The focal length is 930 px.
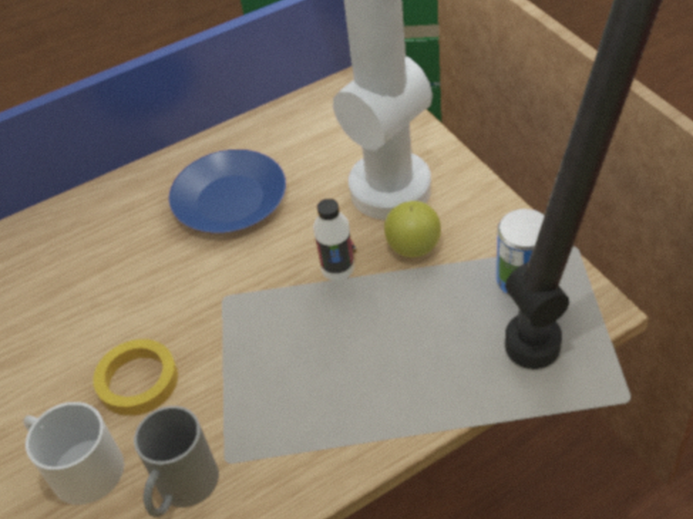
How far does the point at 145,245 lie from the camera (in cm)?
142.5

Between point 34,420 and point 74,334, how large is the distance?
0.658ft

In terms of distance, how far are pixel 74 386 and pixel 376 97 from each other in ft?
1.83

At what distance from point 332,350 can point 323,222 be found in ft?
0.57

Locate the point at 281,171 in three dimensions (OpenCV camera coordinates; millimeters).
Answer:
(-102, -138, 1466)

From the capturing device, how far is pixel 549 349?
118.4 centimetres

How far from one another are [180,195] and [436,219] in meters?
0.41

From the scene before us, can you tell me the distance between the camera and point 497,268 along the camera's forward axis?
1.28 metres

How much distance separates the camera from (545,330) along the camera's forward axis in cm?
117.0

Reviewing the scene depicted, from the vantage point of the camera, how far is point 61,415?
1.15 m

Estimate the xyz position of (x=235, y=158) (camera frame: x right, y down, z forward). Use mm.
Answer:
(-177, -162, 1506)

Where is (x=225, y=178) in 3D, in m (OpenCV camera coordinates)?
(-0.192, -0.129, 1.498)

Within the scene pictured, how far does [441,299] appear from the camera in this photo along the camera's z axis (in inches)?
51.13

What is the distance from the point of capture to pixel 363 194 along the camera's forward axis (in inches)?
55.14

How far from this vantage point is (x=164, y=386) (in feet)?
4.02

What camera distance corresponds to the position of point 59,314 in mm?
1353
